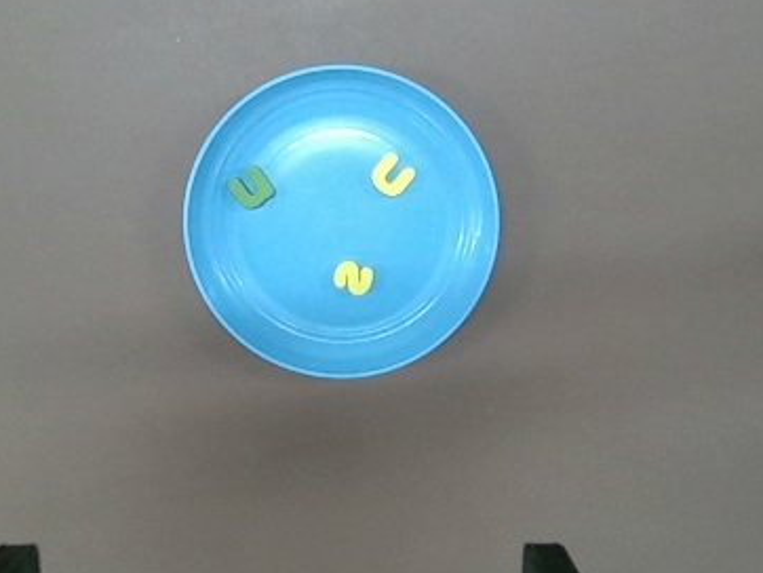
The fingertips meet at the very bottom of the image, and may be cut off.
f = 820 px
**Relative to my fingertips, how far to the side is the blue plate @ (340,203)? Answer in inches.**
Best guess: 0.5 in right.

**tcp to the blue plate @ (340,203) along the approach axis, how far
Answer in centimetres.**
The blue plate @ (340,203): 37.0 cm.

